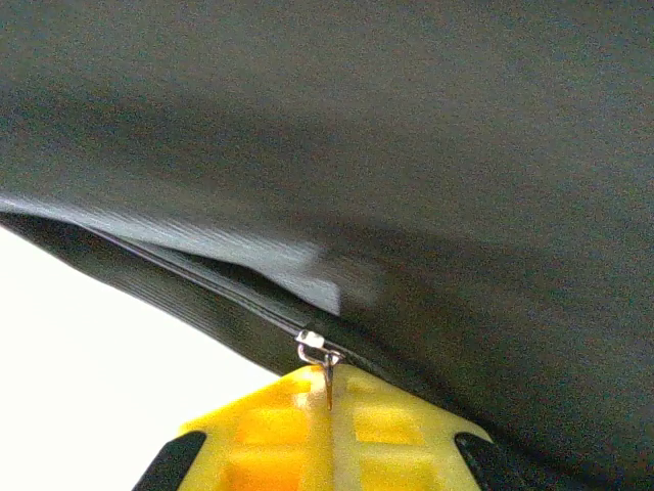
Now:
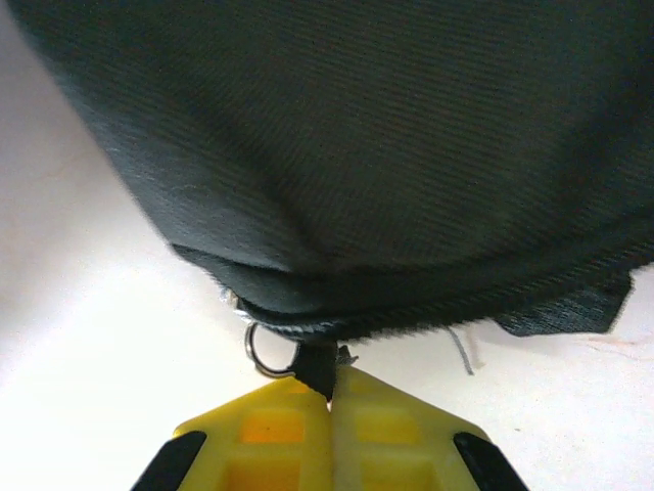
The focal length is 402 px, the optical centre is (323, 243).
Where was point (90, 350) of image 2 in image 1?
[106, 358]
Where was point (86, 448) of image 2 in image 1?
[124, 430]
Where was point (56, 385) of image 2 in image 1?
[88, 389]
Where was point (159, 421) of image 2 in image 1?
[174, 398]
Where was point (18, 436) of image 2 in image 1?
[71, 432]
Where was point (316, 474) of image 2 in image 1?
on the gripper
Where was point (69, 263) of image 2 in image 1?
[70, 295]
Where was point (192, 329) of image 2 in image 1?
[179, 325]
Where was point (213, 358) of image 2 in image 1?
[200, 342]
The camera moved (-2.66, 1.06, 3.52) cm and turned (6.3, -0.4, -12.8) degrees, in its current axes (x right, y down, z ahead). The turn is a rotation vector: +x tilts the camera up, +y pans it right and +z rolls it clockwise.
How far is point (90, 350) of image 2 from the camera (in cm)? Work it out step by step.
Same point in image 1: (106, 358)
Lens distortion: small
Corrected for the turn = (106, 358) rotated by (-6.3, 0.4, 12.8) degrees = (77, 354)
Disparity in x = 77 − 90 = -13 px
Pixels from centre = 77 − 323 = -246 px
Depth = (focal length × move right − pixels from centre × move ahead) ÷ disparity = (402 × (-2.66) − (-246) × 3.52) ÷ (-13) = (-1069.32 − (-865.92)) ÷ (-13) = -203.4 ÷ (-13) = 15.6 cm
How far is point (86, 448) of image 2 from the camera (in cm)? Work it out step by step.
Same point in image 1: (124, 430)
Lens distortion: small
Corrected for the turn = (124, 430) rotated by (-6.3, 0.4, 12.8) degrees = (74, 433)
Disparity in y = 433 − 448 = -15 px
Pixels from centre = 433 − 243 = 190 px
Depth = (focal length × move down − pixels from centre × move ahead) ÷ disparity = (402 × 1.06 − 190 × 3.52) ÷ (-15) = (426.12 − 668.8) ÷ (-15) = -242.68 ÷ (-15) = 16.2 cm
